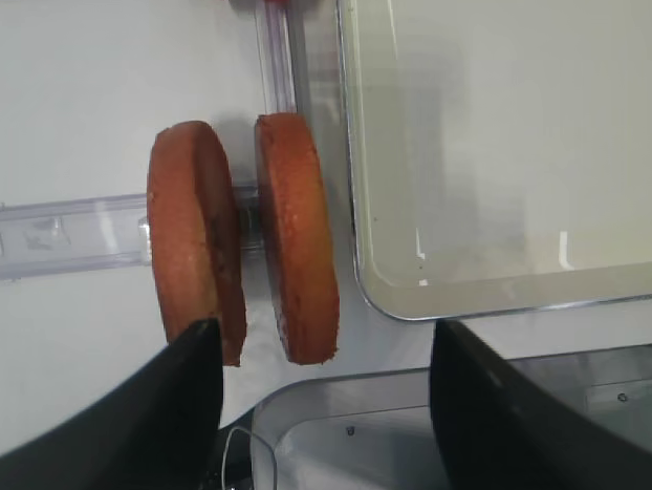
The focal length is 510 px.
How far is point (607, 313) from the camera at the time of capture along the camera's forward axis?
0.909ft

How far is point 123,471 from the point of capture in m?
0.066

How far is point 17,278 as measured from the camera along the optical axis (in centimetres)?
24.9

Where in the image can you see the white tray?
(460, 298)

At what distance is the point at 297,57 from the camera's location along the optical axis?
0.775 feet

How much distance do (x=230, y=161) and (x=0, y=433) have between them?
0.182 metres

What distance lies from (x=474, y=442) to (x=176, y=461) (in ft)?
0.171

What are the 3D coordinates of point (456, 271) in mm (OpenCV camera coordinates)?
(67, 13, 265)

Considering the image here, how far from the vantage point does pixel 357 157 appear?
0.247m

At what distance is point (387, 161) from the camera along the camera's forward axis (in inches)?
9.83

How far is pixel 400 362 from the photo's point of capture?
27.7cm

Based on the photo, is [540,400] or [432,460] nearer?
[540,400]

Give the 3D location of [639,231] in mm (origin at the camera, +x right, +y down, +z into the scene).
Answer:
(161, -7, 266)

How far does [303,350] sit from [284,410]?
0.338 metres

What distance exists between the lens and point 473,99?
0.807 ft

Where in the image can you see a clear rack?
[60,234]

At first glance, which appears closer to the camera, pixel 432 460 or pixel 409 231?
pixel 409 231

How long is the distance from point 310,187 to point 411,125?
0.356 ft

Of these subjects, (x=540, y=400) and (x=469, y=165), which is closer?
(x=540, y=400)
